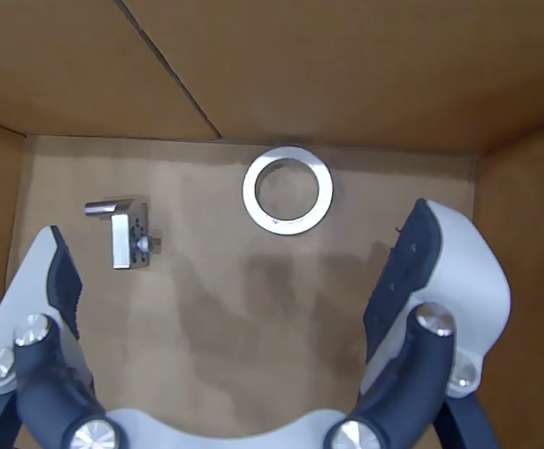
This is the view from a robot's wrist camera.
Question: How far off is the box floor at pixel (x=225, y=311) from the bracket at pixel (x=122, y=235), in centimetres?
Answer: Approximately 7.6 centimetres

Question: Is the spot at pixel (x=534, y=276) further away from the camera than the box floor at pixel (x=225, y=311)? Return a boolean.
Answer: False

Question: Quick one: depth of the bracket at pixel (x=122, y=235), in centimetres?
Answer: Approximately 19.3 centimetres

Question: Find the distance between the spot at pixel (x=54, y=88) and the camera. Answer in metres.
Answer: Approximately 0.145 metres

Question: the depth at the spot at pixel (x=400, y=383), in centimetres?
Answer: Approximately 7.2 centimetres

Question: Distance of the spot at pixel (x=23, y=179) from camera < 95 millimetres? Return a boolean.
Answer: False

